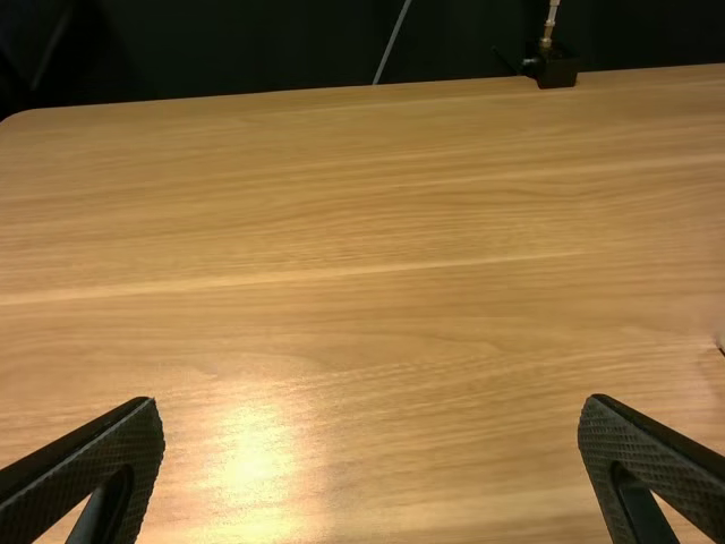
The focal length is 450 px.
point x=35, y=40 minus point x=192, y=441 depth - 31cm
dist point x=702, y=56 to point x=517, y=90 - 34cm
estimated 3D distance, point x=671, y=252 to point x=331, y=33 - 47cm
camera proximity point x=671, y=252 vs point x=331, y=33 - point x=671, y=252
